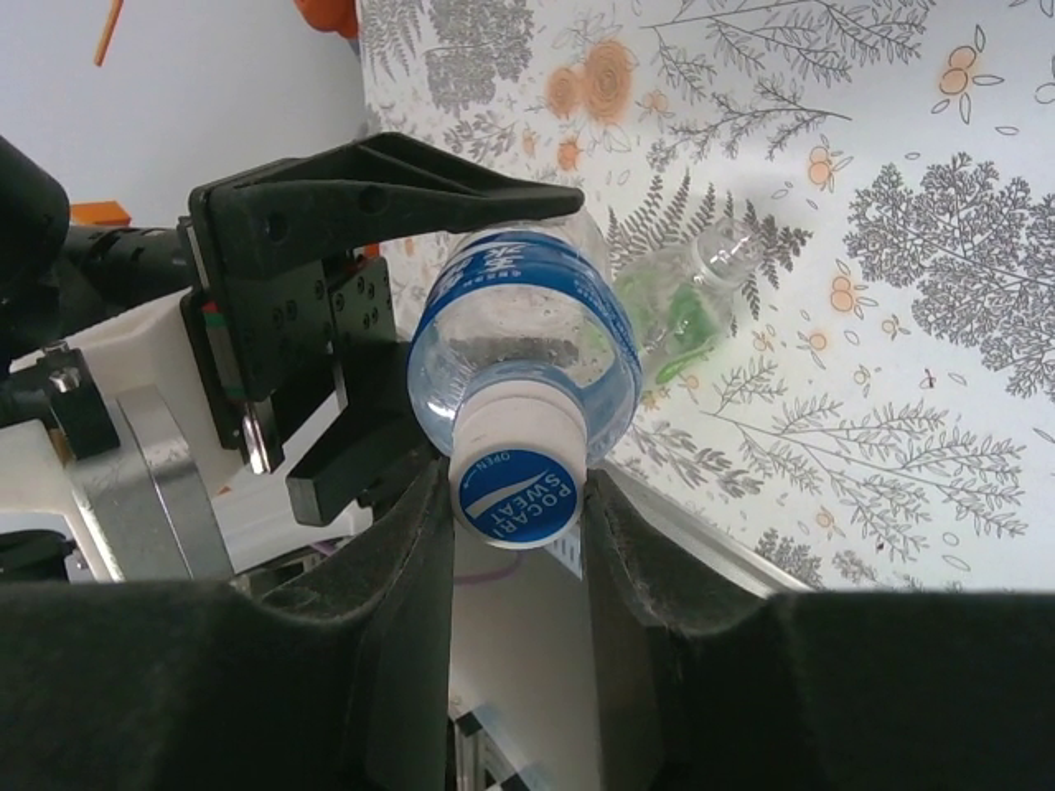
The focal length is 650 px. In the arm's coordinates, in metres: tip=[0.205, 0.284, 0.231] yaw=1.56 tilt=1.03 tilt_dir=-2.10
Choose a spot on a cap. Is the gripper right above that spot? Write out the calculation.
Cap: pixel (515, 485)
Spot straight below the gripper: (967, 317)
Offset right in the image ≈ 0.012 m (as if seen from straight overhead; perspective puts the point's pixel left of the landing spot)
Offset up in the image ≈ 0.008 m (as if seen from straight overhead; perspective puts the point's pixel below the landing spot)
Image right, in the arm's axes = (cos(yaw), sin(yaw)) = (cos(1.56), sin(1.56)) = (0.011, 1.000)
Image up, in the arm's axes = (-sin(yaw), cos(yaw)) = (-1.000, 0.011)
Move = offset right * image right + offset up * image up = 0.012 * (0.011, 1.000) + 0.008 * (-1.000, 0.011) = (-0.008, 0.012) m
Target = tip + move = (0.205, 0.284) + (-0.008, 0.012) = (0.197, 0.296) m
Length of the move = sqrt((-0.008)^2 + 0.012^2) = 0.014 m
Lined up (within 0.02 m)? 0.014 < 0.02, so yes
